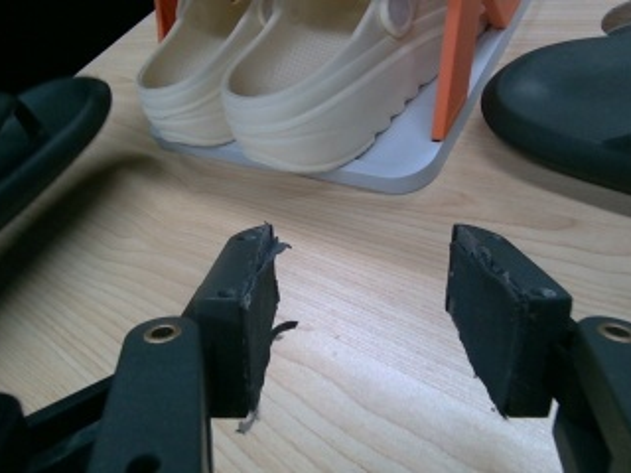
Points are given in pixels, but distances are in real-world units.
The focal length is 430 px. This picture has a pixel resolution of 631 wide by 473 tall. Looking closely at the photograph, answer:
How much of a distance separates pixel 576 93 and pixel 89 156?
1.208 feet

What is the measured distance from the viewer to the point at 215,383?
0.245ft

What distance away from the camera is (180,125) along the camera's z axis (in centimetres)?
27.8

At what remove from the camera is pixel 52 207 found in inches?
13.66

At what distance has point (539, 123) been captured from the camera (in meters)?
0.19

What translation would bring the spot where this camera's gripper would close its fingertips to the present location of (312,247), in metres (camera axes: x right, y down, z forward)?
(-0.014, -0.001, 0.118)

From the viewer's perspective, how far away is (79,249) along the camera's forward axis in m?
0.30

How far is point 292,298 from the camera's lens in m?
0.21

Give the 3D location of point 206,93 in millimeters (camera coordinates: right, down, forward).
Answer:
(-67, -88, 266)

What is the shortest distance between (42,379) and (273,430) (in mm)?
146

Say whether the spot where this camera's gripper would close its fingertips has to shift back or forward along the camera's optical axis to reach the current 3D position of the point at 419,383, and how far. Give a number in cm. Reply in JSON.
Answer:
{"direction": "forward", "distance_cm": 5.6}

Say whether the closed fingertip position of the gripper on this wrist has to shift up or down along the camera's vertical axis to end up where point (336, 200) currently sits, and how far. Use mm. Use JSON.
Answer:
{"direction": "up", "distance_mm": 27}

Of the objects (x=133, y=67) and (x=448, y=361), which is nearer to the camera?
(x=448, y=361)

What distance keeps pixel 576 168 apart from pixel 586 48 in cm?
7.4

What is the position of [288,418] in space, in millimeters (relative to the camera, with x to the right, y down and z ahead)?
(-11, 76, 178)

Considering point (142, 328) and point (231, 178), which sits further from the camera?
point (231, 178)

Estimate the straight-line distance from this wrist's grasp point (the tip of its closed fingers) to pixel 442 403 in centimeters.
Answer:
8.3

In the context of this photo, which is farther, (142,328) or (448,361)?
(448,361)

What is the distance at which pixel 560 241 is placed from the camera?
183 millimetres

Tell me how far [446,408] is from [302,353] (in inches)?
2.60

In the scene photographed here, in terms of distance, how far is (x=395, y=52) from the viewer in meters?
0.23

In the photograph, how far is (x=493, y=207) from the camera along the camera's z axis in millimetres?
205

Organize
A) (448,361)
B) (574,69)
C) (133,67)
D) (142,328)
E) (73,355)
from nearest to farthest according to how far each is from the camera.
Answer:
(142,328) → (448,361) → (574,69) → (73,355) → (133,67)

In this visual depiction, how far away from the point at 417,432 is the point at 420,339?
37 mm

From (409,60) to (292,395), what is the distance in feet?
0.61

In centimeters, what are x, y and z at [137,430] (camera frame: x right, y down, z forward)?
(-2.1, 2.3, 5.2)

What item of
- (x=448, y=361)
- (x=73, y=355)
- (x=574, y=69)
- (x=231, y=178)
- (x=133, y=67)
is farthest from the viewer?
(x=133, y=67)
